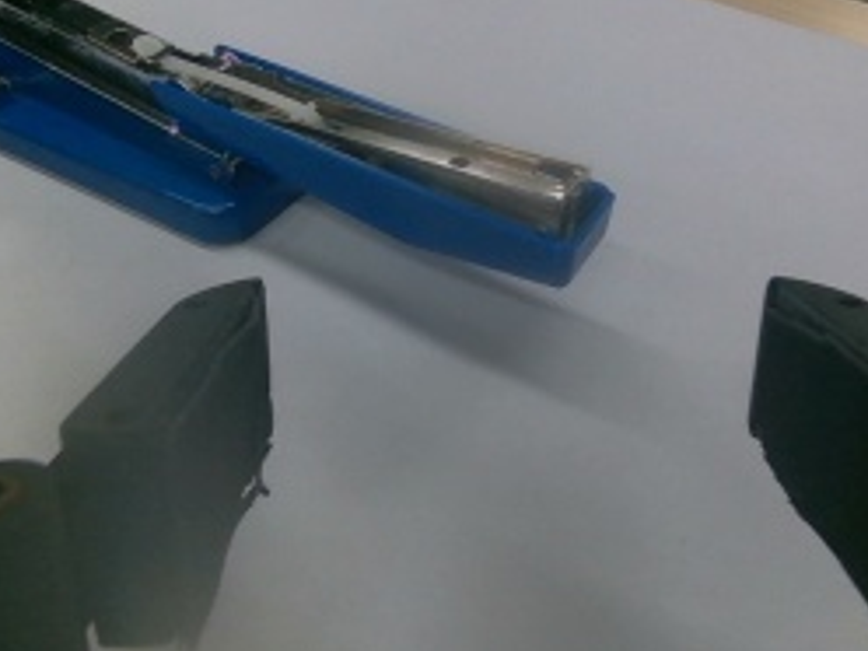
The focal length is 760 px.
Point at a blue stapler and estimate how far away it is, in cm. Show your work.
Location: (197, 134)
Opposite edges: (204, 239), (271, 66)
Apparent span = sqrt((271 - 204)^2 + (239 - 66)^2) = 186 px
True span ≈ 4.7 cm
Distance = focal length * true span / apparent span = 760 * 4.7 / 186 = 19.2 cm
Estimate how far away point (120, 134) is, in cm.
20.2
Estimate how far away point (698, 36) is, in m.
0.291
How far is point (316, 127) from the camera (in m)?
0.175
